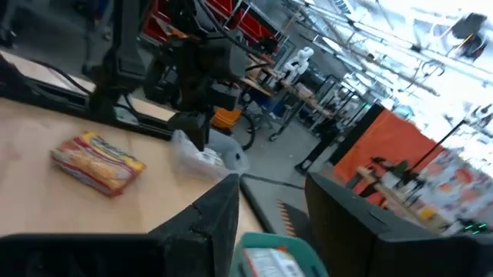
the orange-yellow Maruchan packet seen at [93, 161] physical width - 12.4cm
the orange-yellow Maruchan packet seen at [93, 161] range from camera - 41.1cm
